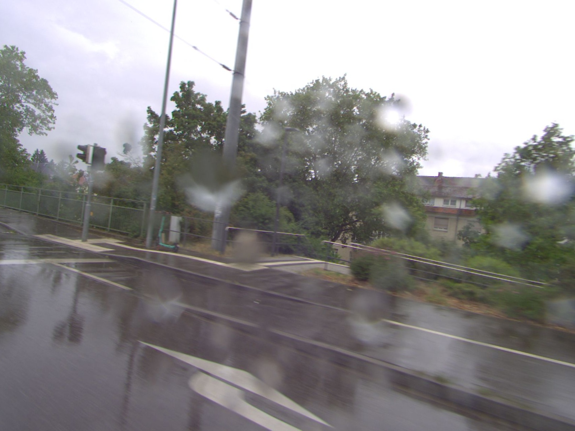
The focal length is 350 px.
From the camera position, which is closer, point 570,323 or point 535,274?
point 570,323

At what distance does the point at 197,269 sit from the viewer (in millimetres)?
8645

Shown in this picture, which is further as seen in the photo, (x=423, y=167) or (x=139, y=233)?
(x=423, y=167)

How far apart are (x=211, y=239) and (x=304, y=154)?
71.3 feet

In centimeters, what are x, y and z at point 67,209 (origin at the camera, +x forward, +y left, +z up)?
(1600, 996, 23)

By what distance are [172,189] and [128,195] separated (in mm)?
4020

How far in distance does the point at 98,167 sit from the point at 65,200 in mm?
5657

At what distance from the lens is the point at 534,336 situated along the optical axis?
677 centimetres

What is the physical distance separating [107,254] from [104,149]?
12.9 feet

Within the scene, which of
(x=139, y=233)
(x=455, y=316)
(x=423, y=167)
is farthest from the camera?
(x=423, y=167)

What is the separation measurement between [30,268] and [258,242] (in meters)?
7.85

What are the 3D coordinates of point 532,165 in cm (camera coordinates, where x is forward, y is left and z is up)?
(1324, -910, 180)

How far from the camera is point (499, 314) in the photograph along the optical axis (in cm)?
710

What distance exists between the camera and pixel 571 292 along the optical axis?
7.16 metres

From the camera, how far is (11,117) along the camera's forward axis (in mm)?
29783

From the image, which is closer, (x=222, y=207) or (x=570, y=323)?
(x=570, y=323)

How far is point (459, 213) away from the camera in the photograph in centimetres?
4748

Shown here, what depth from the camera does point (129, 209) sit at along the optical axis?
52.3ft

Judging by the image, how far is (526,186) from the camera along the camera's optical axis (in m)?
14.0

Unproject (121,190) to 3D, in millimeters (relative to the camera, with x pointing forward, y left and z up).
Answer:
(16427, 7702, 1103)

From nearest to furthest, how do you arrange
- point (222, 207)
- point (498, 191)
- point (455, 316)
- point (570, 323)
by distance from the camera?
point (570, 323)
point (455, 316)
point (222, 207)
point (498, 191)

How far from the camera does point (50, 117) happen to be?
3290cm

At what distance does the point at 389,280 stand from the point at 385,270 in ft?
0.78
